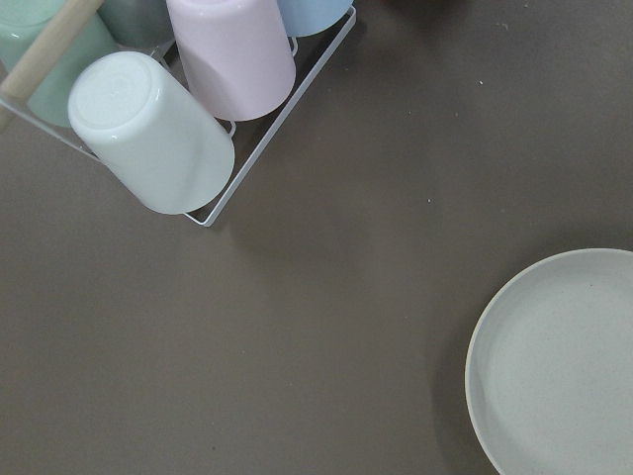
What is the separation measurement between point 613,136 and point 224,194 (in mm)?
327

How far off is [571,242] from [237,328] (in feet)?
0.920

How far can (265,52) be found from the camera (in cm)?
27.8

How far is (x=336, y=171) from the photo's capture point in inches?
15.48

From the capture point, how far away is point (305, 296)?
382mm

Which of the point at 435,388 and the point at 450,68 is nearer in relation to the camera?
the point at 435,388

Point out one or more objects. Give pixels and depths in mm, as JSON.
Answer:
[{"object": "cup rack", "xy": [259, 148], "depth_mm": 393}]

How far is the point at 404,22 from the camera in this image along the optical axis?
1.332 feet

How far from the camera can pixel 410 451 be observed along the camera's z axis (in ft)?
1.182

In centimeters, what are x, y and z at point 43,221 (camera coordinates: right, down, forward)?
(-24.4, -1.7, 40.9)

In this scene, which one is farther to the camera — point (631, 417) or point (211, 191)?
point (631, 417)

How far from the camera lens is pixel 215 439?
1.222 feet

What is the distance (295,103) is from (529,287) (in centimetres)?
24.6

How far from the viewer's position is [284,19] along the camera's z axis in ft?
1.012

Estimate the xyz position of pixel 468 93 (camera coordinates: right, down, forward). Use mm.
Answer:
(129, -125, 393)

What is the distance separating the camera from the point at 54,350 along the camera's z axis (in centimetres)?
39.2

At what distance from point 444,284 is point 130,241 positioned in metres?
0.269
